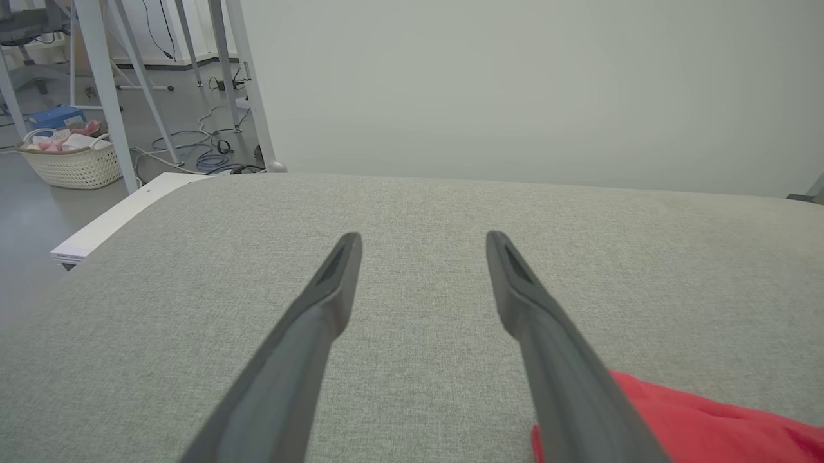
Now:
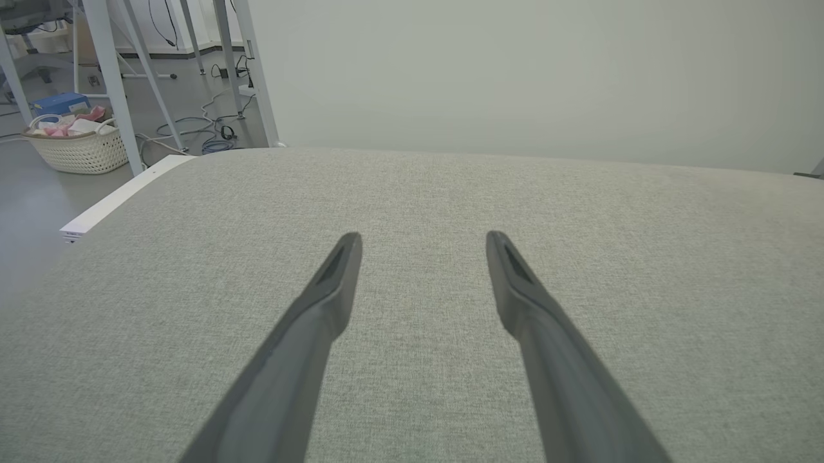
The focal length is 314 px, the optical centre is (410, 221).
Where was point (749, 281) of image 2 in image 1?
[746, 322]
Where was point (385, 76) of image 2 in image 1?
[382, 98]
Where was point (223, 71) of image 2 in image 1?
[220, 83]
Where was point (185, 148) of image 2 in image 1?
[181, 162]
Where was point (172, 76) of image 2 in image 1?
[170, 88]
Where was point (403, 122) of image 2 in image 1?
[400, 143]
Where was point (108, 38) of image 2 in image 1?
[103, 50]
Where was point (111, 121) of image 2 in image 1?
[106, 136]
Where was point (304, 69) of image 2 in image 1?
[300, 90]
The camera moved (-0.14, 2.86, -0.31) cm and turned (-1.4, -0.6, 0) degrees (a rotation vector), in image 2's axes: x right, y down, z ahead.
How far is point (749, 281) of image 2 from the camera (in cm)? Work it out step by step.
Same point in image 1: (746, 322)
Lens distortion: too large to triangulate
Estimated depth: about 25.2 cm
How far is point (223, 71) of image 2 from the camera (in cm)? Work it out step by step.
Same point in image 1: (220, 83)
Lens distortion: small
Corrected for the turn = (220, 83) rotated by (1.4, 0.6, 0) degrees = (222, 75)
Disparity in y = 75 - 71 = 4 px, too small to triangulate
Estimated depth: about 216.7 cm
